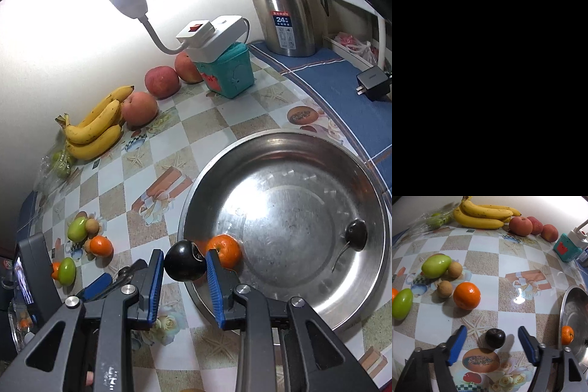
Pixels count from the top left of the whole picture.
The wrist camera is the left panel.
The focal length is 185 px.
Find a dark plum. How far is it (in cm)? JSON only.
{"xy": [183, 260], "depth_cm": 12.2}
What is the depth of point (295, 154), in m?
0.19
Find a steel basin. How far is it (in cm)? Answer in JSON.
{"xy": [319, 305], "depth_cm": 13.5}
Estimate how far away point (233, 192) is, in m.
0.22
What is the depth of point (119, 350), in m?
0.04
